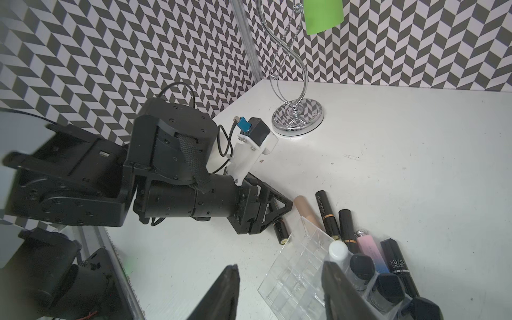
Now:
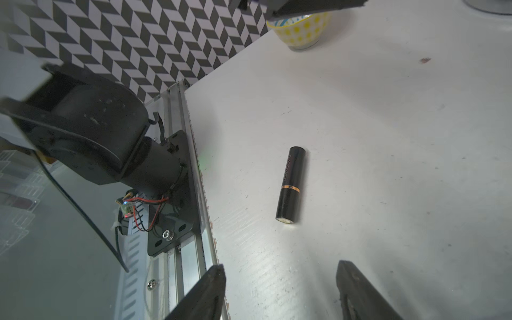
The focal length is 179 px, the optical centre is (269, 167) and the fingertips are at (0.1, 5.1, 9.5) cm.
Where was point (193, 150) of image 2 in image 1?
[116, 260]
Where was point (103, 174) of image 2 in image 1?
[35, 312]
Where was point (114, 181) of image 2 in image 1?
[41, 316]
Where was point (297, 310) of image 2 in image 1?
out of view
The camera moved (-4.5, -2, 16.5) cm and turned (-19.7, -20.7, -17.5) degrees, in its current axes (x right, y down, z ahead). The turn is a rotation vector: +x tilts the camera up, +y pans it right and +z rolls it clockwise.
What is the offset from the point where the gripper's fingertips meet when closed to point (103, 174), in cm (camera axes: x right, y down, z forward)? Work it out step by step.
In image 1: (35, 312)
Lens distortion: small
Corrected for the turn = (35, 312) rotated by (19.7, 20.7, 17.5) degrees = (159, 167)
Disparity in x = 159 − 103 = 56 px
Pixels from centre = 159 − 269 = -110 px
Depth = (focal length × move right − pixels from centre × move ahead) ÷ disparity = (179 × (-4.5) − (-110) × 16.5) ÷ 56 = (-805.5 − (-1815)) ÷ 56 = 1009.5 ÷ 56 = 18.0 cm
Right of the camera ≈ -16.9 cm
Down from the camera ≈ 0.6 cm
From the fingertips = (right, down, depth) − fingertips = (-16.9, 0.6, 18.0) − (0.1, 5.1, 9.5) = (-17.0, -4.5, 8.5) cm
Between the fingers? no
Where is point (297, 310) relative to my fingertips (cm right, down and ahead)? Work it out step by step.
In image 1: out of view, so can't triangulate
Depth ≈ 14.8 cm
Right of the camera ≈ 2.2 cm
Down from the camera ≈ 11.0 cm
From the fingertips = (right, down, depth) − fingertips = (2.2, 11.0, 14.8) − (0.1, 5.1, 9.5) = (2.1, 5.9, 5.3) cm
Between the fingers? no
